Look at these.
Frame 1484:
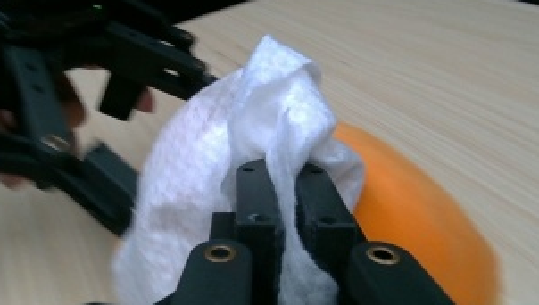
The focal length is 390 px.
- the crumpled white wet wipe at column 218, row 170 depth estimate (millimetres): 97
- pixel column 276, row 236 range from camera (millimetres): 73
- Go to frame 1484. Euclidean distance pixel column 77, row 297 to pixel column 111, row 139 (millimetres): 149
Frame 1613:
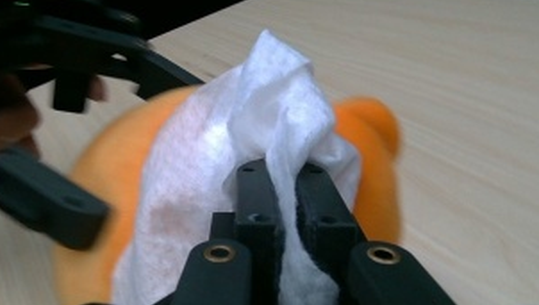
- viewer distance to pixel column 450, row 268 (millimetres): 199
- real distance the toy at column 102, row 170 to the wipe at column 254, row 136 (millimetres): 54
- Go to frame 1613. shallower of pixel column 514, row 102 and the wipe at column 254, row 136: wipe at column 254, row 136
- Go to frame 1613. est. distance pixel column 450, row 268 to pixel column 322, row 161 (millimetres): 139
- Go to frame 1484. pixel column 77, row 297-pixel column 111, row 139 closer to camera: pixel column 77, row 297
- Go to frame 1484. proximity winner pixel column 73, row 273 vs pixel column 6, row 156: pixel column 6, row 156
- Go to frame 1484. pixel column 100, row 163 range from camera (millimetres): 126
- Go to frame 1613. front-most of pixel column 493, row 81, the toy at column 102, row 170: toy at column 102, row 170
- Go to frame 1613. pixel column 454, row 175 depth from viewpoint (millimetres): 250
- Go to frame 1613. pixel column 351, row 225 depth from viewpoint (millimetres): 75
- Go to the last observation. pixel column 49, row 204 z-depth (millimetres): 110
